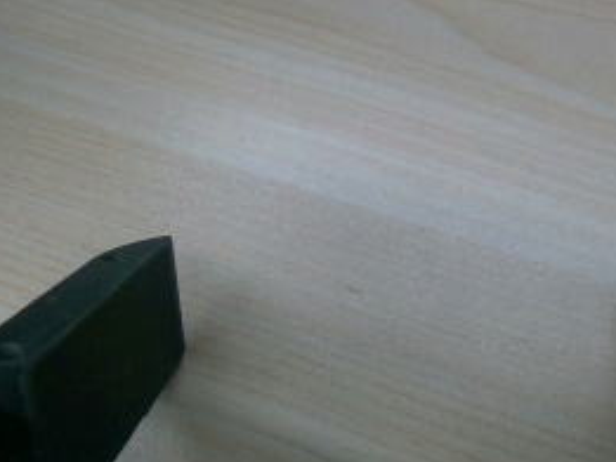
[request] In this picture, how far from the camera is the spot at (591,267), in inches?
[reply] 3.9 inches or so.
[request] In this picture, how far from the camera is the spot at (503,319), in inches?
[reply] 3.8 inches or so.
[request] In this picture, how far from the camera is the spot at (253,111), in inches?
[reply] 5.1 inches or so.
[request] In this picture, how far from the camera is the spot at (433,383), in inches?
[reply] 3.7 inches or so.
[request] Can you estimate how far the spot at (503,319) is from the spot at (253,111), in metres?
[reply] Approximately 0.078 metres.
